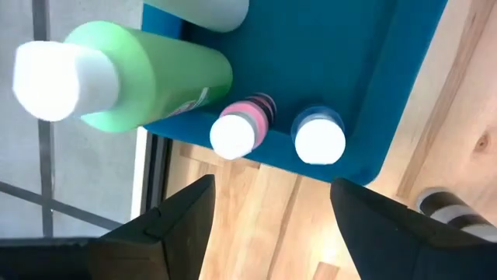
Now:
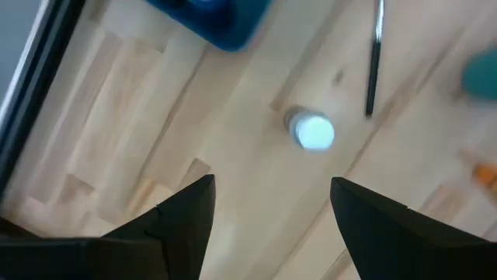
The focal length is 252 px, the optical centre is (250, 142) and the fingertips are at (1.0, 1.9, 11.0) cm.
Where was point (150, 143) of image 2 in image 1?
[268, 257]
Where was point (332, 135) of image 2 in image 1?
out of view
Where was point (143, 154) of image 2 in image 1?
[263, 269]
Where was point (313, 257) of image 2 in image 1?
out of view
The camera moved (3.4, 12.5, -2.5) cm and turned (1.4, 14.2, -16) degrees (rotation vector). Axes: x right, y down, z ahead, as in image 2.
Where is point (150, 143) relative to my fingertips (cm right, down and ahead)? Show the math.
Same point in image 1: (268, 257)
Lens distortion: small
With the camera's turn undone = (268, 257) rotated by (-1.4, -14.2, 16) degrees = (171, 260)
Parallax in y = 260 − 143 = 117 px
Pixels from centre = 260 − 142 = 118 px
Depth = (focal length × move down − pixels from centre × move ahead) / parallax = (252 × 12.5 − 118 × (-2.5)) / 117 = (3150 − (-295)) / 117 = 3445 / 117 = 29.4 cm
Right of the camera = (x − centre x) × depth / focal length = (150 − 250) × 29.4 / 252 = -11.7 cm
Down from the camera = (y − centre y) × depth / focal length = (143 − 142) × 29.4 / 252 = 0.1 cm
Offset = (right, down, depth) − fingertips = (-11.7, 0.1, 29.4) − (1.0, 1.9, 11.0) = (-12.7, -1.8, 18.4) cm
Would the fingertips close on that exact spot? no
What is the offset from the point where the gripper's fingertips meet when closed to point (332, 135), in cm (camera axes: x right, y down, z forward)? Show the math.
Same point in image 1: out of view, so can't triangulate
Estimated depth ≈ 18.9 cm
Right of the camera = (x − centre x) × depth / focal length = (332 − 250) × 18.9 / 252 = 6.1 cm
Down from the camera = (y − centre y) × depth / focal length = (135 − 142) × 18.9 / 252 = -0.5 cm
Offset = (right, down, depth) − fingertips = (6.1, -0.5, 18.9) − (1.0, 1.9, 11.0) = (5.1, -2.4, 7.9) cm
Would the fingertips close on that exact spot? no
